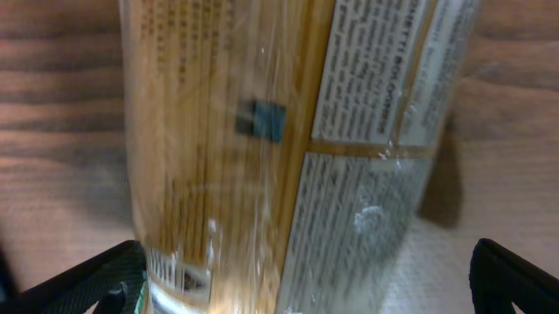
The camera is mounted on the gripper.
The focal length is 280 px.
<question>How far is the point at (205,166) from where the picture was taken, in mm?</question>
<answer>68 millimeters</answer>
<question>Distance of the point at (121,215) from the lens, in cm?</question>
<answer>11 centimeters</answer>
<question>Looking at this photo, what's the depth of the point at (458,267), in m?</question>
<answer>0.08 meters</answer>
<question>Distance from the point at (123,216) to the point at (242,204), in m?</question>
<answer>0.06 meters</answer>
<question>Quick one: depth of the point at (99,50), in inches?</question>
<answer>3 inches</answer>
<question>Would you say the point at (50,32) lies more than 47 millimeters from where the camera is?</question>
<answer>Yes</answer>
